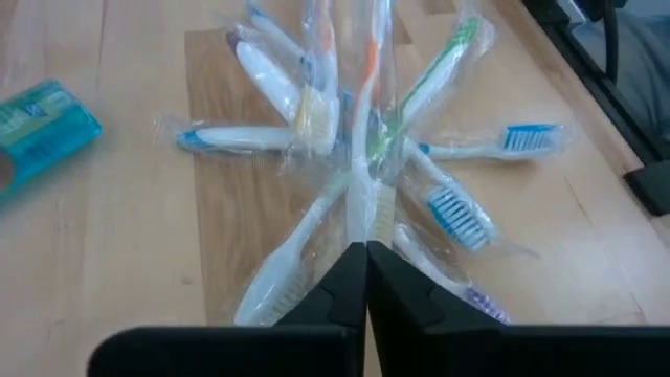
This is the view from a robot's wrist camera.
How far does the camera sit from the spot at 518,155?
16.5 centimetres.
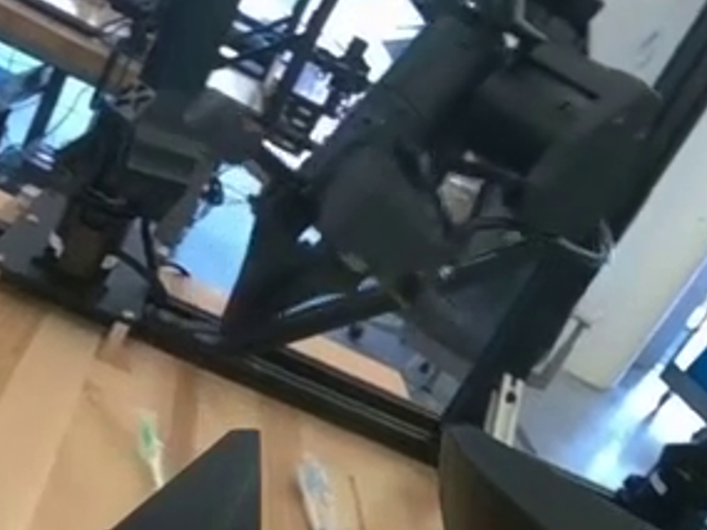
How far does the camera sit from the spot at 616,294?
446.0 centimetres.
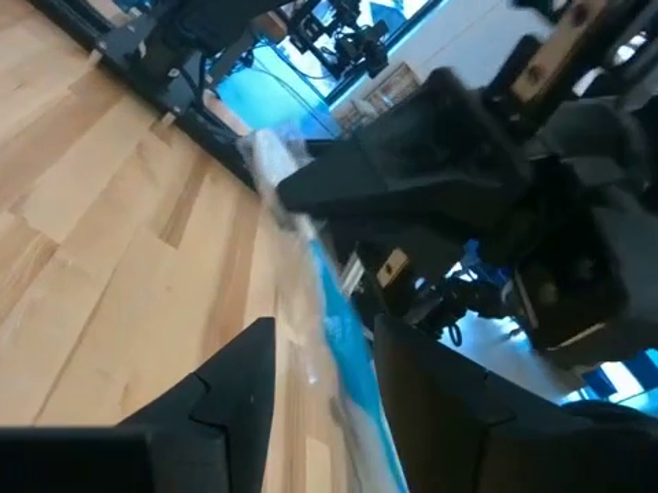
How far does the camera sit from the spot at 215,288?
43.2 centimetres.
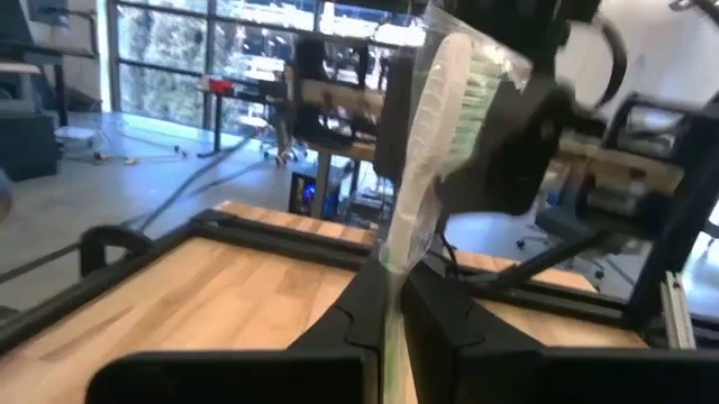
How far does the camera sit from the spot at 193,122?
459.8 centimetres.
